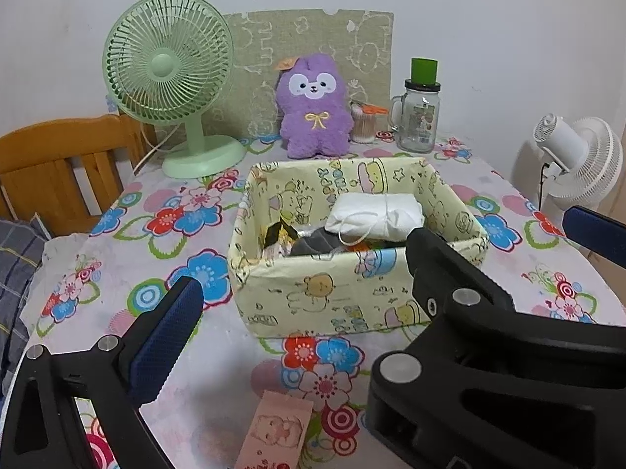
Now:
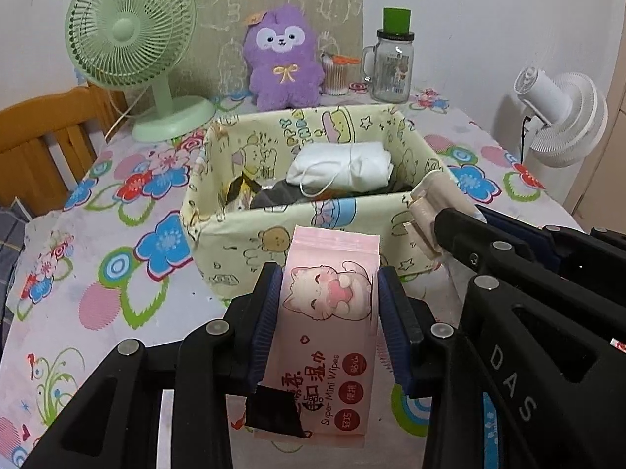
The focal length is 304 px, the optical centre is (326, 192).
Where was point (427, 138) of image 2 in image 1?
[454, 188]
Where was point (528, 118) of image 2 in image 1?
[547, 165]
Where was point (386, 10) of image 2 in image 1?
[414, 60]
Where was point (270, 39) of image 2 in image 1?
[302, 85]
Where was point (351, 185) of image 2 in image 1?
[387, 235]
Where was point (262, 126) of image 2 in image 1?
[300, 173]
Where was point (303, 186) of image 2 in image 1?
[341, 235]
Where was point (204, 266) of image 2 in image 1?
[245, 306]
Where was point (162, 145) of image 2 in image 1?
[193, 183]
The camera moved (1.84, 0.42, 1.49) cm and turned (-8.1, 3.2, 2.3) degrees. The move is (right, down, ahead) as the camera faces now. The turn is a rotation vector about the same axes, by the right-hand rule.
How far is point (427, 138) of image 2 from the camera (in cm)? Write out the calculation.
Match in image 1: (454, 188)
Lens distortion: too large to triangulate
Estimated depth ≈ 45.6 cm
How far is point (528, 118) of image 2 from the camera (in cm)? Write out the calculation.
Match in image 1: (547, 165)
Lens distortion: too large to triangulate
Estimated depth ≈ 64.7 cm
